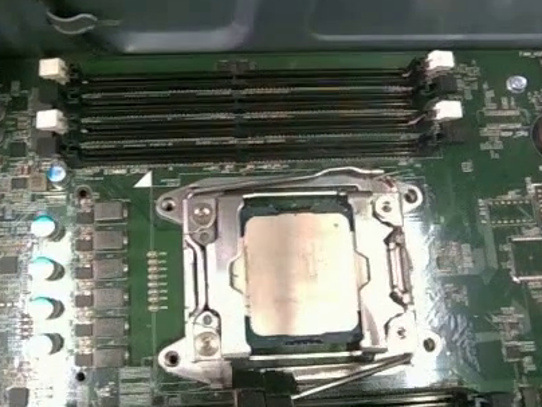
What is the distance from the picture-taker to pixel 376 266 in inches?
7.91

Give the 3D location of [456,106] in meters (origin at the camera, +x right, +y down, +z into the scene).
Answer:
(0.070, -0.037, 0.205)

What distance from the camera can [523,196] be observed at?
0.22 m

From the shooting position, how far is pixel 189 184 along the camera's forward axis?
0.20 metres

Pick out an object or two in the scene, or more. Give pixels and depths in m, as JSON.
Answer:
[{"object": "metal-framed socket", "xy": [199, 272], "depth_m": 0.193}, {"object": "cpu", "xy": [298, 272], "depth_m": 0.195}]

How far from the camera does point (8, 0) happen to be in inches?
6.78

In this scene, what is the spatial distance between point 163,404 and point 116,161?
9.0cm

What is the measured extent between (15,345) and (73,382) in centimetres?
2.5

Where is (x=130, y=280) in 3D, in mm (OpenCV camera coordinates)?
(-52, 28, 194)

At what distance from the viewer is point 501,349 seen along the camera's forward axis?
20.7cm

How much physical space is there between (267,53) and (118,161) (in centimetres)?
7.6

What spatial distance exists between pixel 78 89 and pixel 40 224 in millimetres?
53

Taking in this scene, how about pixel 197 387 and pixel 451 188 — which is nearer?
pixel 197 387

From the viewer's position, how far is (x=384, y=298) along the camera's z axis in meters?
0.20

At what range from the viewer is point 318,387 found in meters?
0.19

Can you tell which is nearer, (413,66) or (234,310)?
(234,310)

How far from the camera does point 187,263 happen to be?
0.19 m

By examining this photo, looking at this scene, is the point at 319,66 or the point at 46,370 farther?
the point at 319,66
